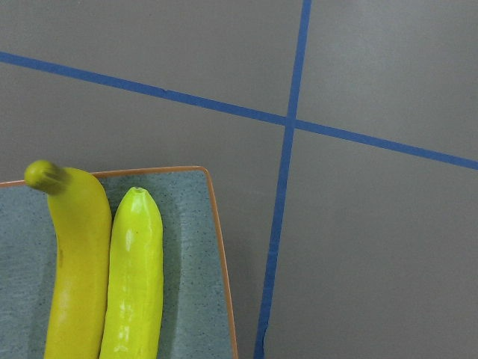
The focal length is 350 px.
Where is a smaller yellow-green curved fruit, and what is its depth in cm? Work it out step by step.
Position in the image: (135, 284)
Endpoints: (109, 272), (162, 277)
Size in pixels = sqrt((162 - 109)^2 + (277 - 272)^2) = 53 px
Real size ≈ 3.7 cm
Depth = focal length * real size / size in pixels = 350 * 3.7 / 53 = 24.4 cm
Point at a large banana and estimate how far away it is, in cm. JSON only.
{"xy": [78, 205], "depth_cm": 23.1}
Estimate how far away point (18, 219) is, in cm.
25.8
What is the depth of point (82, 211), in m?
0.234
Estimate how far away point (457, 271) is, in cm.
37.6
